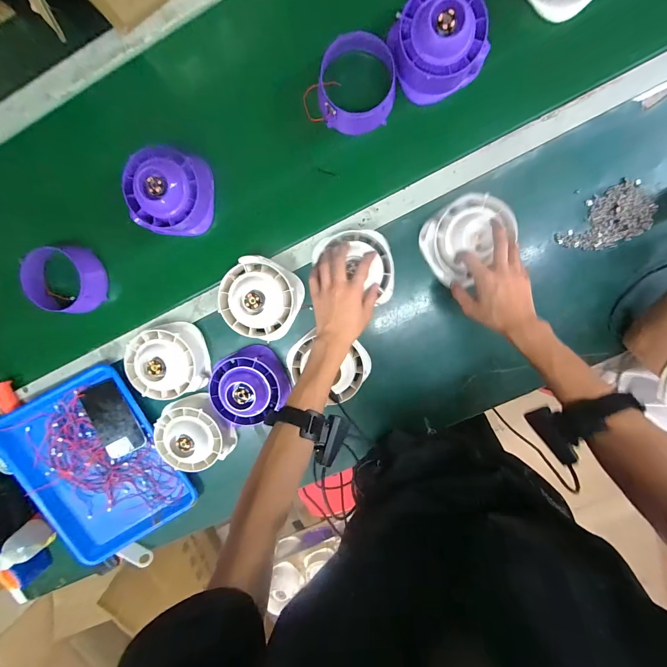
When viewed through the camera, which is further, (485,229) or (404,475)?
(485,229)

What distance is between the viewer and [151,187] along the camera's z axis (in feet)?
1.632

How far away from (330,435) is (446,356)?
0.272 meters

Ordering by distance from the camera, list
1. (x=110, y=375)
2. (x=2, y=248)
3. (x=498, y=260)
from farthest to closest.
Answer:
(x=2, y=248), (x=110, y=375), (x=498, y=260)

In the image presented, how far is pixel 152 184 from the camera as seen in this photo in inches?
19.54

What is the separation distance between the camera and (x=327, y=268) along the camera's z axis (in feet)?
1.560

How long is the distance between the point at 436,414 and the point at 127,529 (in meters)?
0.655

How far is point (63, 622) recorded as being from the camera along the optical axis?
106.2 cm

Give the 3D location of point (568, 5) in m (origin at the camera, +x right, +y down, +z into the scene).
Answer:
(0.354, -0.493, 0.464)

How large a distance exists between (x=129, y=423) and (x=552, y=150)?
90.8 cm

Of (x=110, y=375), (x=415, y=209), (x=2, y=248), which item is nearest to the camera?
(x=415, y=209)

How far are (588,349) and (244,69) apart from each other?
884 millimetres

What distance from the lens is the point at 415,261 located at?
56.8 centimetres

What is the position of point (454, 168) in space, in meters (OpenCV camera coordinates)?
(0.207, -0.281, 0.528)

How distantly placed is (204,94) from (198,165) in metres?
0.278

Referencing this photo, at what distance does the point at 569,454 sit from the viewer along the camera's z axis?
1.182ft

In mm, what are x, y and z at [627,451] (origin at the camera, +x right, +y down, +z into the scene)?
(288, 116, 303)

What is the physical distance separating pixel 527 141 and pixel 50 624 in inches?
74.01

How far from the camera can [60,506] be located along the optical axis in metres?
0.613

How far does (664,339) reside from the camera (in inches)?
18.78

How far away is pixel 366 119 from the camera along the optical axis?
0.501m

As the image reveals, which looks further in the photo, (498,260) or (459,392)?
(459,392)

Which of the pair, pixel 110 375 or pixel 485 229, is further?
pixel 110 375
